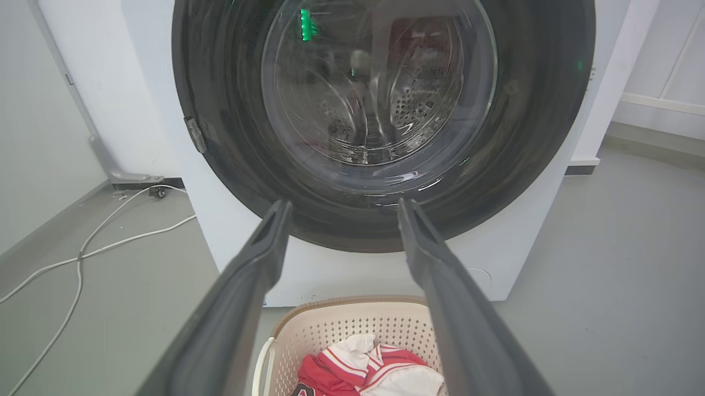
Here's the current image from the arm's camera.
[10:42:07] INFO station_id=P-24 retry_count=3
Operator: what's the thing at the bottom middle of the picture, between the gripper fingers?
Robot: it's a beige laundry basket with red and white clothes in it.
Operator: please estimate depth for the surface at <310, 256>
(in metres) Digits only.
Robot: 0.515
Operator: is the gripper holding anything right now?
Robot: no, there's nothing between its fingers.
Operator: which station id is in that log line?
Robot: the station id is P-24.
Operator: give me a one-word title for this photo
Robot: laundry
